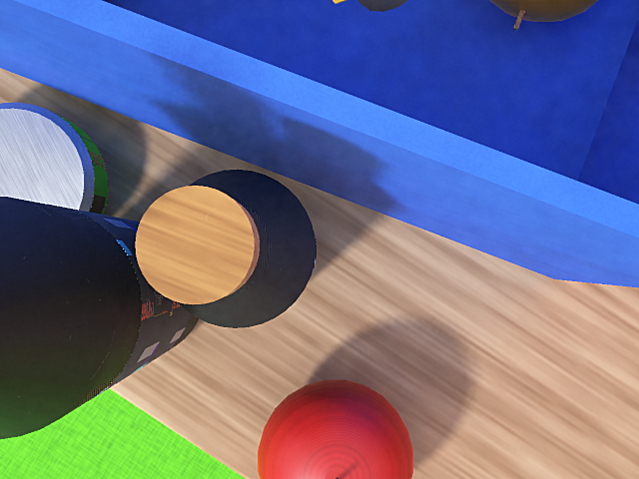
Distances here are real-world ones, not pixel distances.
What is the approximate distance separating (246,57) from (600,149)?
0.26 metres

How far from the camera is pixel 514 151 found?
41.6cm

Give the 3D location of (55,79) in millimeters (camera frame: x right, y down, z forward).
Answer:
(-130, -79, 366)

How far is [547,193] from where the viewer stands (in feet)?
0.65

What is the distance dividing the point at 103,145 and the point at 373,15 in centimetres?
16.9

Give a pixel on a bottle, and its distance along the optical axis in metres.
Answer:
(223,247), 0.187 metres

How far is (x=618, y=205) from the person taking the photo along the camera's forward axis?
19.8 cm

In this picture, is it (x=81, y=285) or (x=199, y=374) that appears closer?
(x=81, y=285)

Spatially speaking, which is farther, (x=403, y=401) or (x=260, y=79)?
(x=403, y=401)

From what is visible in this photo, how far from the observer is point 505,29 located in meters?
0.42

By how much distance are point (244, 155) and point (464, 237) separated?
121mm

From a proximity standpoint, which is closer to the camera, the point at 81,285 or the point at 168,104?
the point at 81,285

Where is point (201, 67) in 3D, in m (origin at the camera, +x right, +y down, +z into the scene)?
(-0.032, -0.046, 0.199)

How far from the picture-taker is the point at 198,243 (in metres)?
0.19

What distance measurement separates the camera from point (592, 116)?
0.42 meters

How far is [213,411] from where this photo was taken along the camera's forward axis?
41.6 centimetres

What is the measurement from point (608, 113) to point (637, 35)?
46 millimetres

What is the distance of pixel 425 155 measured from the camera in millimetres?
198
